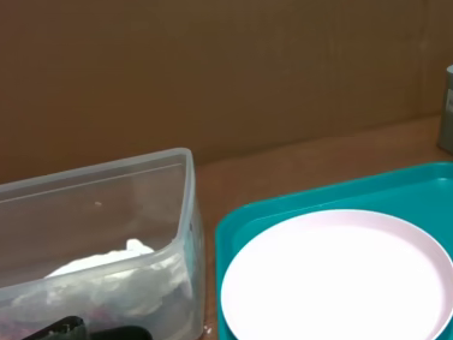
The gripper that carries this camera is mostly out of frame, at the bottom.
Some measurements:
**What lateral offset separates the big white plate at (x=340, y=285) from the gripper's fingertips (millimeters)? A rough figure will do. Positive means right.**
53

**How far ahead of the fingertips is the big white plate at (x=340, y=285), measured along the gripper's pointing direction (millimeters)? A rough figure will do.**
196

